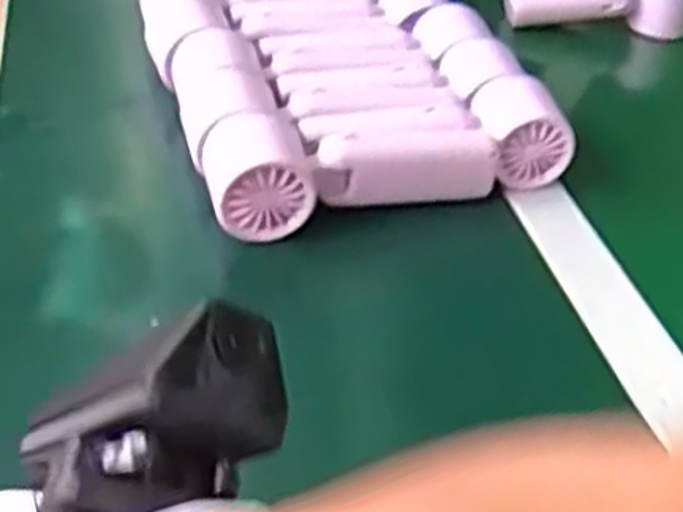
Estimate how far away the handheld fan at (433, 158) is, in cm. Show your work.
Edges: (320, 199), (564, 117)
Real size ~ 15.7 cm
Size in the image = sqrt((564 - 320)**2 + (199 - 117)**2) = 257 px
Focal length ~ 1020 px
Depth = focal length * real size / size in the image = 1020 * 15.7 / 257 = 62.3 cm
